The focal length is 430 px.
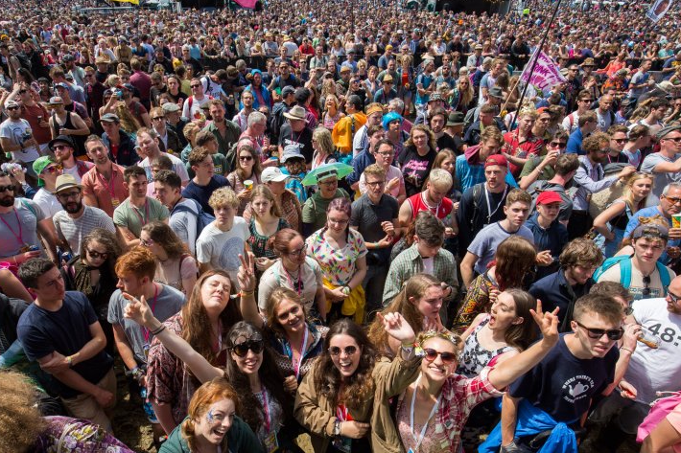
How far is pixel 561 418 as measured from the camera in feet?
9.00

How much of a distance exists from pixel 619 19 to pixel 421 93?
84.9 feet

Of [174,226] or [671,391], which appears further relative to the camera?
[174,226]

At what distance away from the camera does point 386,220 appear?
4.63m

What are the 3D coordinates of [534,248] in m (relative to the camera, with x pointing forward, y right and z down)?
(3.67, 1.59, 0.19)

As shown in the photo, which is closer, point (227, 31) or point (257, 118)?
point (257, 118)

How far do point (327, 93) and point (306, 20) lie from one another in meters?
18.3

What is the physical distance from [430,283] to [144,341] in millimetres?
2166

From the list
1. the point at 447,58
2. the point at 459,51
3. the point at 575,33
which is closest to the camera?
the point at 447,58

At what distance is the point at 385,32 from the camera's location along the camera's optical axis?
66.3 ft

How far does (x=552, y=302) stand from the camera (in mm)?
3626

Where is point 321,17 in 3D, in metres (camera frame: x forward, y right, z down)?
(29.77, -1.35, -13.84)

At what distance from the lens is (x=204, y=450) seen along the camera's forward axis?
7.24 ft

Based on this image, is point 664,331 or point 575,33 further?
point 575,33

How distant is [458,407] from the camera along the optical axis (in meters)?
2.68

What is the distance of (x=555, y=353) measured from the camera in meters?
2.68

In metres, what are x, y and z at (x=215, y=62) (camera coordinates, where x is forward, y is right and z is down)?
(13.95, -4.04, -5.20)

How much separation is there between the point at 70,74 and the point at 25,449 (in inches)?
426

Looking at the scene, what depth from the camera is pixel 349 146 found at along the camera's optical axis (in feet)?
24.3

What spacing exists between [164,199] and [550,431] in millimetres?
3907

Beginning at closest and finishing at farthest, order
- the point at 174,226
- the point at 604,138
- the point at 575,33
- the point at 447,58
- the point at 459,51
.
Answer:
the point at 174,226, the point at 604,138, the point at 447,58, the point at 459,51, the point at 575,33

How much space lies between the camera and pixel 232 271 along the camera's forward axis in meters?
3.98

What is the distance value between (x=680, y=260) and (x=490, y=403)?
11.3ft
